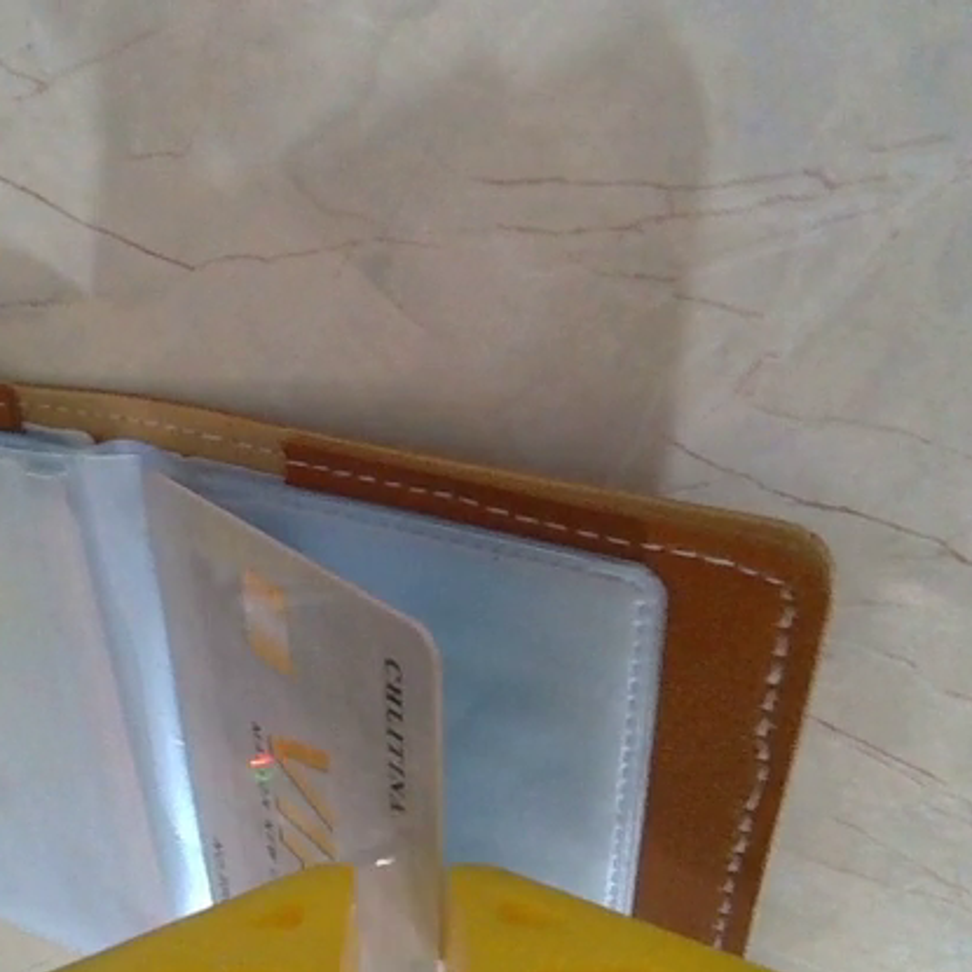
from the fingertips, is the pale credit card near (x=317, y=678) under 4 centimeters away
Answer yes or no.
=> yes
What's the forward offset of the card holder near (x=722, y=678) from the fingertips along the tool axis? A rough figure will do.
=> 0.01 meters
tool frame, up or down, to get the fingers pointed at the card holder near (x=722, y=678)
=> up
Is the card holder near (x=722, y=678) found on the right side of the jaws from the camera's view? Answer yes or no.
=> yes
